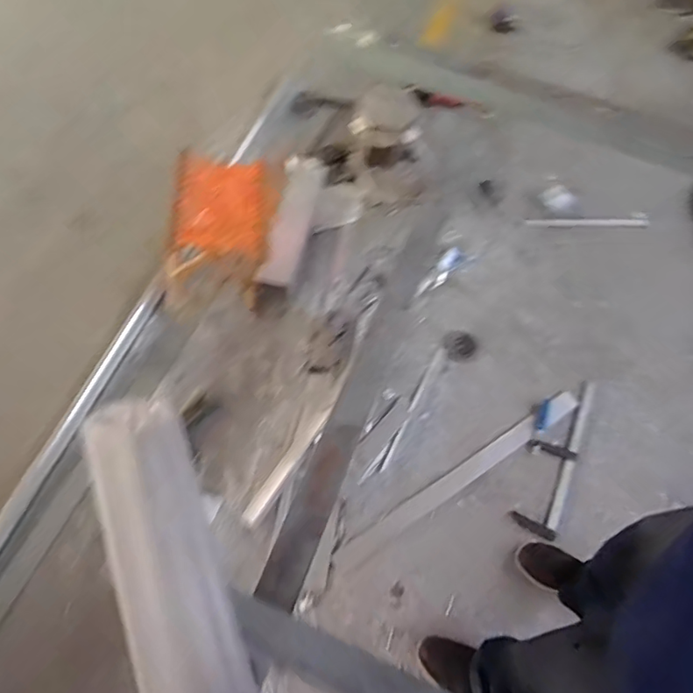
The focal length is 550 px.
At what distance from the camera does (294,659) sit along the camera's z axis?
871mm

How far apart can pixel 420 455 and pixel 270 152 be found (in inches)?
45.17

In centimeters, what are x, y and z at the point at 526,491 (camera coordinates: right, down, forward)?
(46.9, 38.0, 144.8)

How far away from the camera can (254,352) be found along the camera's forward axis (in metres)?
1.588

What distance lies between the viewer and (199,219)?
1356 millimetres

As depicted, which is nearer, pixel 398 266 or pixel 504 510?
pixel 504 510

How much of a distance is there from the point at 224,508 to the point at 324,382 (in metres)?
0.411

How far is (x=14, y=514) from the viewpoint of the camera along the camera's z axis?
1.408m

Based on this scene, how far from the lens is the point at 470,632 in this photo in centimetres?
131.5

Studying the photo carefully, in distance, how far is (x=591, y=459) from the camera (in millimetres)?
1513

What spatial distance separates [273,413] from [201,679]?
880 mm

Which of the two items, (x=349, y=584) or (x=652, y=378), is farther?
(x=652, y=378)

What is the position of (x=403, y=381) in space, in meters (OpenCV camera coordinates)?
(0.160, 0.099, 1.562)

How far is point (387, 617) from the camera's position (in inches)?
51.55

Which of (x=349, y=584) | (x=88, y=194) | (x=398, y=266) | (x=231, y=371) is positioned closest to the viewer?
(x=349, y=584)

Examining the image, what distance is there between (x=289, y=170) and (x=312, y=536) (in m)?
1.301

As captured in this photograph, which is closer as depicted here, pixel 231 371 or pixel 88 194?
pixel 231 371

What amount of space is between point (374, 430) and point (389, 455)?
0.075m

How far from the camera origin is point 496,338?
170.5cm

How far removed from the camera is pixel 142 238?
1.934 m

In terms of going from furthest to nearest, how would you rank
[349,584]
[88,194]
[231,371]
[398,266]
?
[88,194] → [398,266] → [231,371] → [349,584]

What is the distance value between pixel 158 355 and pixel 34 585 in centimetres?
64.4

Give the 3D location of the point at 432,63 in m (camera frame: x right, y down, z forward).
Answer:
(0.251, -0.830, 1.622)
